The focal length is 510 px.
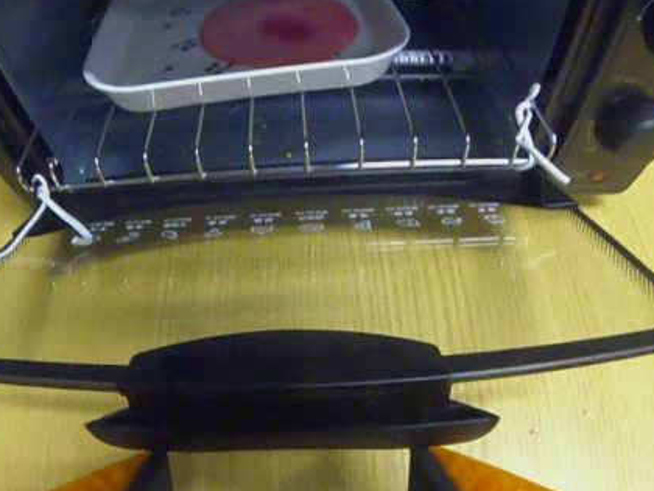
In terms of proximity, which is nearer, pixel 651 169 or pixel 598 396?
pixel 598 396

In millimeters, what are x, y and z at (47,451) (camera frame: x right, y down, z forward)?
(-124, 106, 186)

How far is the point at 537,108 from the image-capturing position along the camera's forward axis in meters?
0.210

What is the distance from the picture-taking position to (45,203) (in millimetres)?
212

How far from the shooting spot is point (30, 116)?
193 mm

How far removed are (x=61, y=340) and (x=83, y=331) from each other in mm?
13

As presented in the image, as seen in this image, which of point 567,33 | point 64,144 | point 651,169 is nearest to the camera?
point 567,33

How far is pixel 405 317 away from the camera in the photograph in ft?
0.745

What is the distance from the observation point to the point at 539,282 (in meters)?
0.238

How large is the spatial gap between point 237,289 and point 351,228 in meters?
0.066

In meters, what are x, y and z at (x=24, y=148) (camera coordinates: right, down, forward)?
(-0.137, -0.051, 0.199)

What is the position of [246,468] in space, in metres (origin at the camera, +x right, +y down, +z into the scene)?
(-0.032, 0.105, 0.190)

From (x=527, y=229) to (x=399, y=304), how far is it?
8.6cm

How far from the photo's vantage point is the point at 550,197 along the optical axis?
0.799 ft

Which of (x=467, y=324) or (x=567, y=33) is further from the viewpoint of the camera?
(x=467, y=324)

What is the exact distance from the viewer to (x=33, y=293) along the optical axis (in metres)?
0.232

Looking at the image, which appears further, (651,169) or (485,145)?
(651,169)

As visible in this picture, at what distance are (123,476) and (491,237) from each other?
207 millimetres

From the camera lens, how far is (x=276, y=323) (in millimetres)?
225

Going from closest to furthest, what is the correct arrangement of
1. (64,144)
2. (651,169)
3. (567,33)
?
(567,33), (64,144), (651,169)

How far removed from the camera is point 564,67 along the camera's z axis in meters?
0.186

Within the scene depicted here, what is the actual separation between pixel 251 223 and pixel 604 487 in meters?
0.227

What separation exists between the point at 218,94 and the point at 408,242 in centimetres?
12.1
